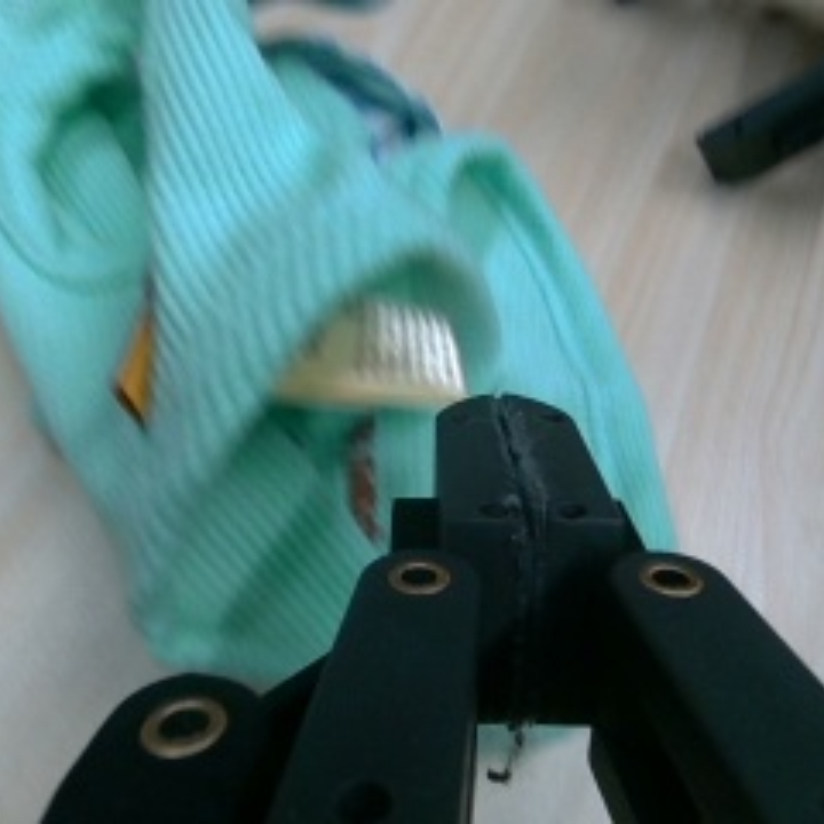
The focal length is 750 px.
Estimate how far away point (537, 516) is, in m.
0.08
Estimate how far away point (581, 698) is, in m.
0.08
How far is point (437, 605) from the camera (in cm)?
6.6
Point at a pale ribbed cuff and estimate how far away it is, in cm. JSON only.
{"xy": [379, 355], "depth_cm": 10.2}
